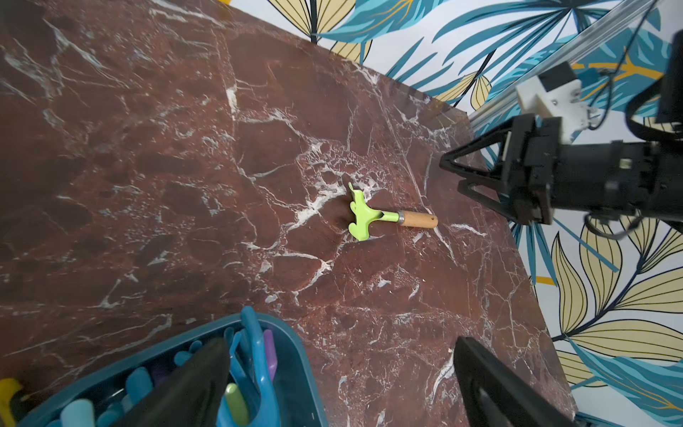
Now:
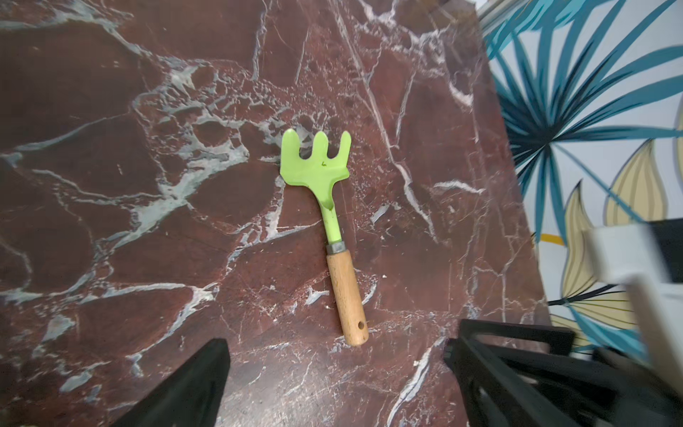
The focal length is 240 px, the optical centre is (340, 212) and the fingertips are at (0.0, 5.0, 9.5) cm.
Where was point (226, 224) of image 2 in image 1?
[336, 227]
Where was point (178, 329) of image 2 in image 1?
[314, 282]
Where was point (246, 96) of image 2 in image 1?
[344, 159]
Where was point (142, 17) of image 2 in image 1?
[300, 118]
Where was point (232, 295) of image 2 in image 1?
[339, 270]
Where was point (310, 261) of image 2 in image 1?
[380, 259]
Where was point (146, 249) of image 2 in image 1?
[300, 234]
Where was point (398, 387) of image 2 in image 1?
[439, 365]
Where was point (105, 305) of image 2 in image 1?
[283, 260]
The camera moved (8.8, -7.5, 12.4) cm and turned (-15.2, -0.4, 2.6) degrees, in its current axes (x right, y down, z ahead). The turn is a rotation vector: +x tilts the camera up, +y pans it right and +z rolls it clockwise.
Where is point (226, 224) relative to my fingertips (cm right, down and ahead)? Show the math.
In image 1: (336, 227)
Lens distortion: small
With the camera's turn undone = (336, 227) rotated by (15.2, 0.4, -2.6) degrees = (337, 163)
Shift in x = 337 − 226 = 111 px
Pixels from centre = 337 − 340 = -3 px
Depth = (focal length × move right − pixels from centre × move ahead) / shift = (240 × 8.8 − (-3) × 12.4) / 111 = (2112 − (-37.2)) / 111 = 2149.2 / 111 = 19.4 cm
Right of the camera = (x − centre x) × depth / focal length = (226 − 340) × 19.4 / 240 = -9.2 cm
Down from the camera = (y − centre y) × depth / focal length = (224 − 212) × 19.4 / 240 = 1.0 cm
From the fingertips = (right, down, depth) − fingertips = (-9.2, 1.0, 19.4) − (0.0, 5.0, 9.5) = (-9.2, -4.0, 9.9) cm
Is that point where the fingertips would close? no
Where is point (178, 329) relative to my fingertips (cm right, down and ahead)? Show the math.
In image 1: (314, 282)
Lens distortion: small
With the camera's turn undone = (314, 282) rotated by (15.2, 0.4, -2.6) degrees = (318, 217)
Shift in x = 318 − 178 = 140 px
Pixels from centre = 318 − 340 = -22 px
Depth = (focal length × move right − pixels from centre × move ahead) / shift = (240 × 8.8 − (-22) × 12.4) / 140 = (2112 − (-272.8)) / 140 = 2384.8 / 140 = 17.0 cm
Right of the camera ≈ -11.6 cm
Down from the camera ≈ 7.8 cm
From the fingertips = (right, down, depth) − fingertips = (-11.6, 7.8, 17.0) − (0.0, 5.0, 9.5) = (-11.6, 2.8, 7.5) cm
Is that point where the fingertips would close? no
